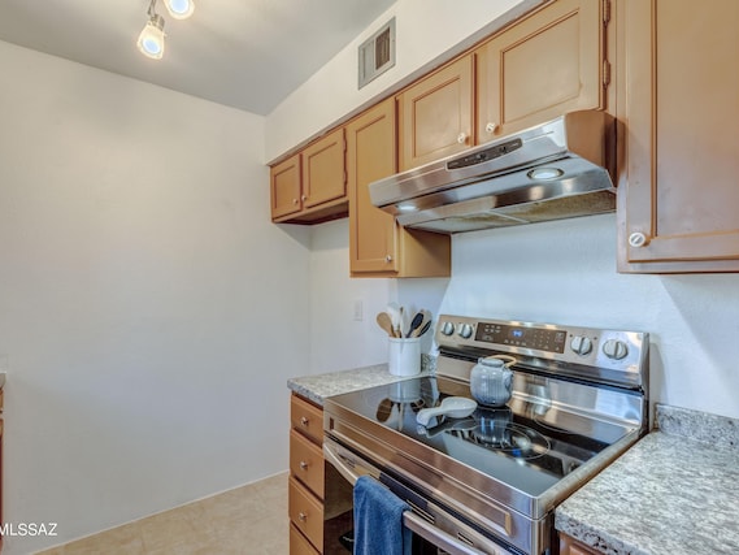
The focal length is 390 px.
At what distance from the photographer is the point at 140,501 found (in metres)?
2.13

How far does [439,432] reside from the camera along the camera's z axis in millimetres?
1091

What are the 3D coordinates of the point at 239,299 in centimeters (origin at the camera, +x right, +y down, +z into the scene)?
(-84, 14, 249)

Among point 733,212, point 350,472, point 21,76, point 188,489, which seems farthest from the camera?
point 188,489

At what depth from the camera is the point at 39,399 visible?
6.12 ft

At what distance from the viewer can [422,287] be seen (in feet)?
6.25

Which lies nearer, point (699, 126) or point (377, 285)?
point (699, 126)

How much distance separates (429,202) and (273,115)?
5.30 feet

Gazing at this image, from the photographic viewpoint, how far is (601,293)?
1.27 meters

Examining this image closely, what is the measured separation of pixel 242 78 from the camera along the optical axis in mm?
2102

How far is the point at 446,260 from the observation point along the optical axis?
1.73 meters

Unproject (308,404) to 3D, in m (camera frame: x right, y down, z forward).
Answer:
(-0.24, 0.50, 1.52)

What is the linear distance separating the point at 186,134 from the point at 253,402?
5.63 ft

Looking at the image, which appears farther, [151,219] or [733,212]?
[151,219]

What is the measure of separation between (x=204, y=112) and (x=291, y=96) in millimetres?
556

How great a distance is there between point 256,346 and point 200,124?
143 centimetres

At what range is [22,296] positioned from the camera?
1827mm

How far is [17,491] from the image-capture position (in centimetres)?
180

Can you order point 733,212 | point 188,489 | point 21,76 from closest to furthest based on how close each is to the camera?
1. point 733,212
2. point 21,76
3. point 188,489

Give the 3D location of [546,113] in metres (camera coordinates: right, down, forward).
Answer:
(0.49, -0.46, 1.11)

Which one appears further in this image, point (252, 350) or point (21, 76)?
point (252, 350)

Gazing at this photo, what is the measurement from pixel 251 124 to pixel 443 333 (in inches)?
73.2

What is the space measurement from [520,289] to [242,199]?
180cm
